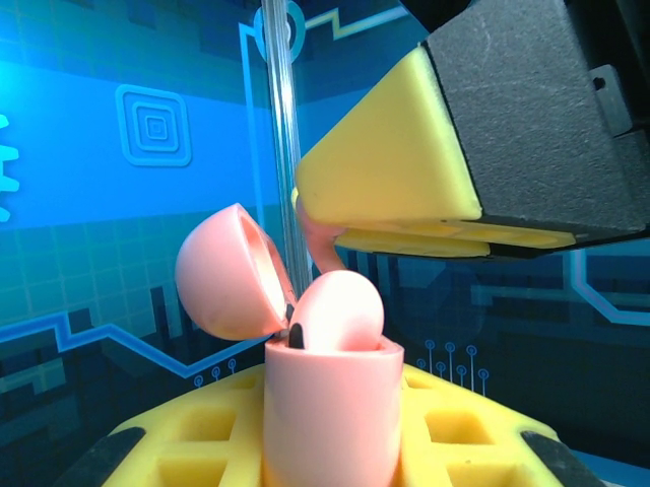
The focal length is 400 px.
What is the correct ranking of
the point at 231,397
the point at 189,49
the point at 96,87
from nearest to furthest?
1. the point at 231,397
2. the point at 96,87
3. the point at 189,49

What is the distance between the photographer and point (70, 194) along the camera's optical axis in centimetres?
50.0

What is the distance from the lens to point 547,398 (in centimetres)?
60.6

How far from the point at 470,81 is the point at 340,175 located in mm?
30

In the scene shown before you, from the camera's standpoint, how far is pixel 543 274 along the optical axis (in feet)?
1.921

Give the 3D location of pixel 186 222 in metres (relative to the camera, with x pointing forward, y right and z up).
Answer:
(0.638, -0.224, 0.033)

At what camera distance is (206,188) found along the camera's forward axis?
26.48 inches

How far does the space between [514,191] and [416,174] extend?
1.8cm

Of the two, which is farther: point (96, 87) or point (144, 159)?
point (144, 159)

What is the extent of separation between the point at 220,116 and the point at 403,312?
483 millimetres

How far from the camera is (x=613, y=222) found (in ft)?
0.237

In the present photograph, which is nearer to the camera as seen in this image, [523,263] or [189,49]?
[523,263]

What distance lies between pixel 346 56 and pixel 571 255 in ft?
1.654

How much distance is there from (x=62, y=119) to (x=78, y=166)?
0.061 meters

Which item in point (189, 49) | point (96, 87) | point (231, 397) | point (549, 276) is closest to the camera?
point (231, 397)

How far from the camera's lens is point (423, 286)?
70.0 cm

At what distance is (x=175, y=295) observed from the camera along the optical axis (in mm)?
619

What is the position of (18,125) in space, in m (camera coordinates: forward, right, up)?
(0.456, -0.357, 0.137)

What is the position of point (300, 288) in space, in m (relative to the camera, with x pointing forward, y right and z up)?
(0.831, -0.052, -0.096)

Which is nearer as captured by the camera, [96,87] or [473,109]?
[473,109]

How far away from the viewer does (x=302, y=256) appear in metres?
0.821

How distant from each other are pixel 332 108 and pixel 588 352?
1.923 ft

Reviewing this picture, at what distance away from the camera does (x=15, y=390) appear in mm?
449
